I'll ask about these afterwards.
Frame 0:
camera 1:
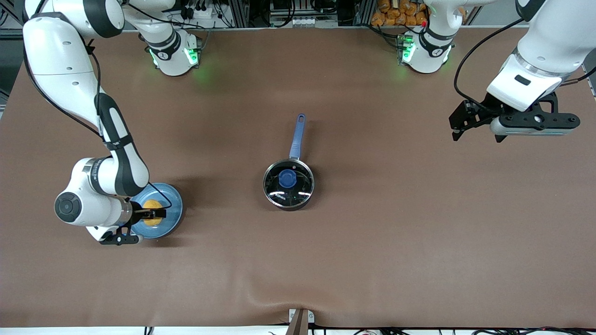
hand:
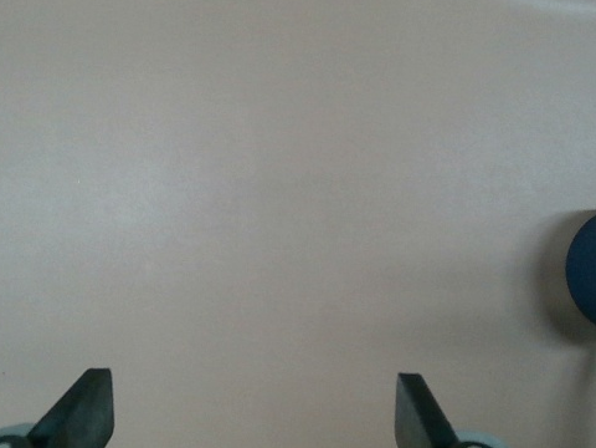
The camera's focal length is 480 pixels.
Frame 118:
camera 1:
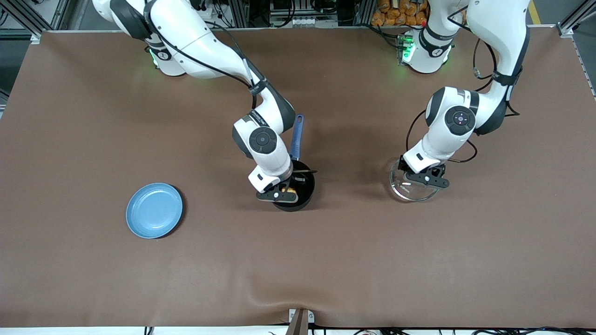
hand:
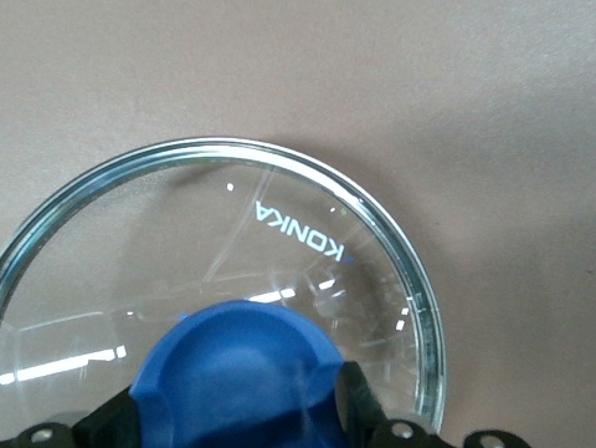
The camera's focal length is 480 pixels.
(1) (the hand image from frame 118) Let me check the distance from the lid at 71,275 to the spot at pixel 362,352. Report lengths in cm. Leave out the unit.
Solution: 13.0
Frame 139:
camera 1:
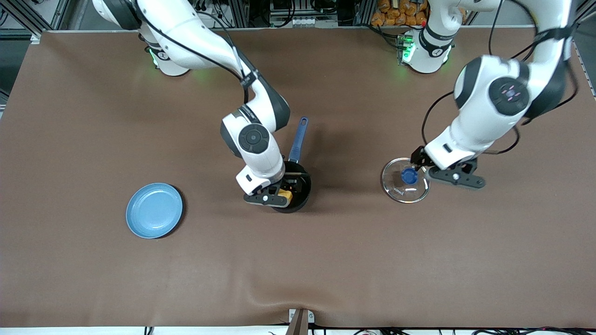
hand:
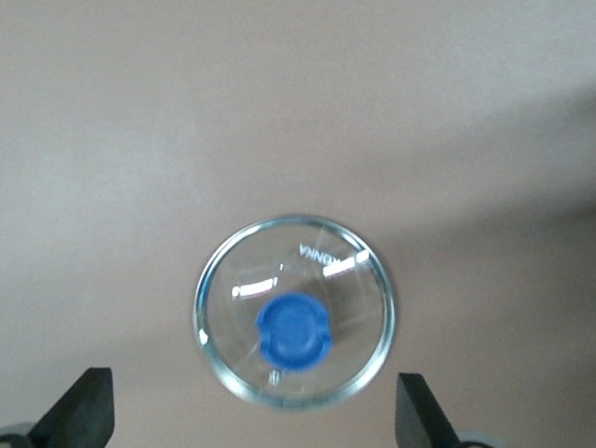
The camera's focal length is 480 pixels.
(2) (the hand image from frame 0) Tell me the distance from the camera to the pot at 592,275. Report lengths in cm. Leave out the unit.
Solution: 53.7
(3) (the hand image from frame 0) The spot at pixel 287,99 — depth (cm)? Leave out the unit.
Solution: 59.9
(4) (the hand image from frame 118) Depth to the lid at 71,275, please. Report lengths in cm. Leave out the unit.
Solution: 20.7
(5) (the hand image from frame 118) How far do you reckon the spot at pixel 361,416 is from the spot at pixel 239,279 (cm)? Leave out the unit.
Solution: 9.3
